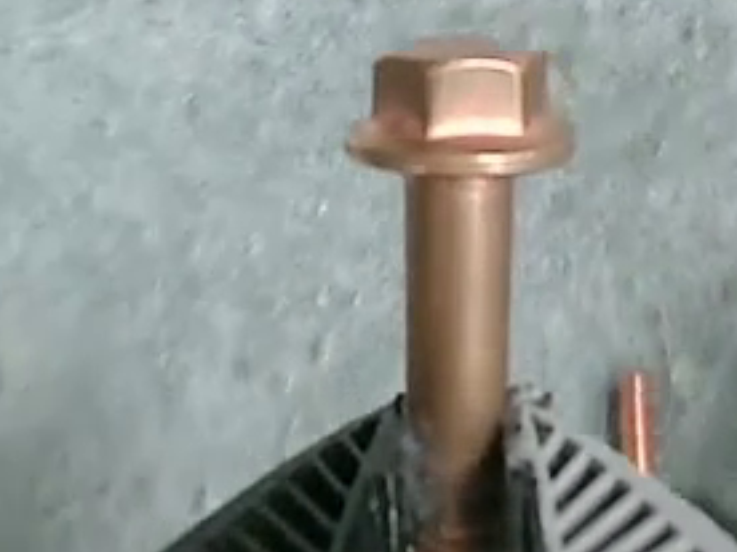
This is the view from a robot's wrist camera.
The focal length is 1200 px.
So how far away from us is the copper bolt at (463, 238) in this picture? 10.9 cm
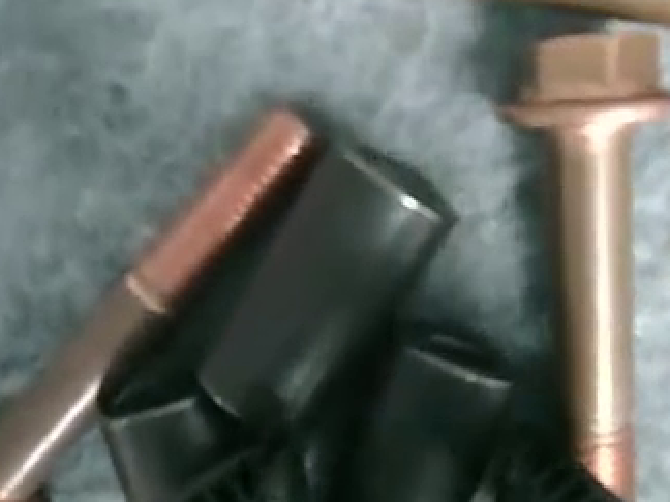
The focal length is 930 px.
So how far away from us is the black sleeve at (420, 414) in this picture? 10.7 cm
